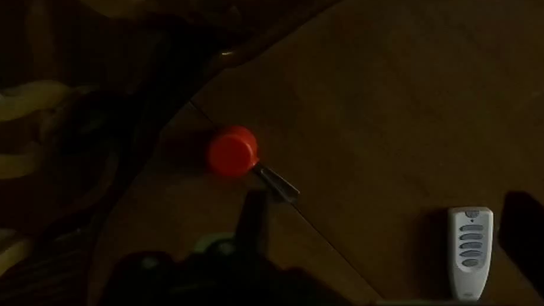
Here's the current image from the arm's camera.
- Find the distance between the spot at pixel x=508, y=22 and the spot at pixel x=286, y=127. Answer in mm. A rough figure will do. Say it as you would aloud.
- two hundred fifty-nine millimetres
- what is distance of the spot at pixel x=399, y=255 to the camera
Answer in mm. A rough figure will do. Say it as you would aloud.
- five hundred thirty-two millimetres
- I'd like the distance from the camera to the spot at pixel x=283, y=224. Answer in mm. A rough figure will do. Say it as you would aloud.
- five hundred thirty-five millimetres
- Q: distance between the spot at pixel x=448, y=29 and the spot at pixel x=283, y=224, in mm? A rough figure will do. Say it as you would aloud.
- two hundred ninety-one millimetres
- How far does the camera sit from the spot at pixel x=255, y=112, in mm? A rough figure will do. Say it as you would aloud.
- four hundred ninety-seven millimetres
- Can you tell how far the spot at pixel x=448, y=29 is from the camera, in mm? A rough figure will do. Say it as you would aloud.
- four hundred forty-seven millimetres
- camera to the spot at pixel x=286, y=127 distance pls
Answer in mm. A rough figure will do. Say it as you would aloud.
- four hundred ninety-eight millimetres
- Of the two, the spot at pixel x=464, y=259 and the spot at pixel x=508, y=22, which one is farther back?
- the spot at pixel x=464, y=259
